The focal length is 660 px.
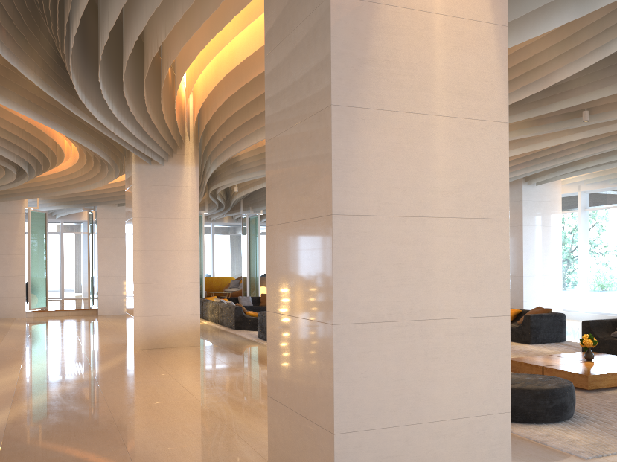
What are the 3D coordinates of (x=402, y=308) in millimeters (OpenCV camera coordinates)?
(559, 461, 3892)

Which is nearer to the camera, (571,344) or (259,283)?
(571,344)

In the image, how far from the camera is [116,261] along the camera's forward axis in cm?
2183

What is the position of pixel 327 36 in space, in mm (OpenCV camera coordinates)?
(110, -1114, 3857)

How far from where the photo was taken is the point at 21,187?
18874 millimetres

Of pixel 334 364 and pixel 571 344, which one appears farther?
pixel 571 344

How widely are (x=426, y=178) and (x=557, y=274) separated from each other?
13639 mm

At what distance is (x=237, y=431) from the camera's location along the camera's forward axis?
6268 millimetres

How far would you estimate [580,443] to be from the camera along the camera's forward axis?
5516 mm

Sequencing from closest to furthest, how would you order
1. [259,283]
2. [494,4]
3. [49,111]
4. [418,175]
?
[418,175], [494,4], [49,111], [259,283]

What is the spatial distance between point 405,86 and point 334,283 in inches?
49.6

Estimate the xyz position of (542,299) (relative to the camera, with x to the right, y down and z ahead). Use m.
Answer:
(5.88, 1.71, 16.16)

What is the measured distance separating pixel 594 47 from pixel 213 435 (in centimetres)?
508

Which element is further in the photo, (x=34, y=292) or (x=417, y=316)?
(x=34, y=292)

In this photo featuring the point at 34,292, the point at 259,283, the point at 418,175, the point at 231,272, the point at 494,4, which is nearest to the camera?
the point at 418,175

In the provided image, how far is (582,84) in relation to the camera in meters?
7.64

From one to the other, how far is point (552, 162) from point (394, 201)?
32.6ft

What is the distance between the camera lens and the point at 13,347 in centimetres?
1340

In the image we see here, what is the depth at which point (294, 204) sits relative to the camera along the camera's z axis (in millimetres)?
4351

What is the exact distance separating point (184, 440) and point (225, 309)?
35.5ft

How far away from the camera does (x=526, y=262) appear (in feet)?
52.6

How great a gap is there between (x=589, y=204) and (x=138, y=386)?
13.4m

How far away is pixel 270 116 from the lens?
484 cm
